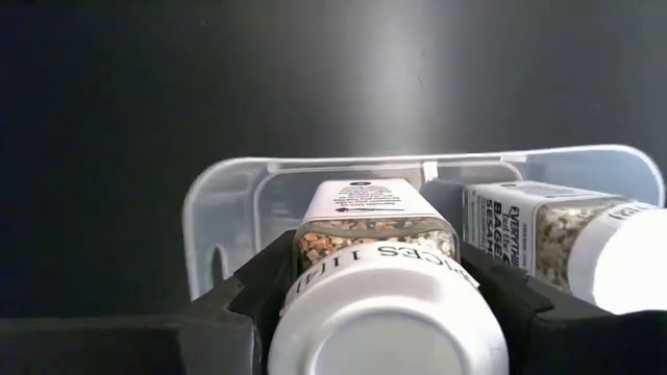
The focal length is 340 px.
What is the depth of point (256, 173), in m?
0.212
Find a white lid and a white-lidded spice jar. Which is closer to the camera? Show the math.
White lid: pixel (388, 316), depth ≈ 5.9 cm
White-lidded spice jar: pixel (367, 211), depth ≈ 9.2 cm
Depths: 5.9 < 9.2
Closer: white lid
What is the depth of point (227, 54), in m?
0.204
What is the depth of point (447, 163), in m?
0.216
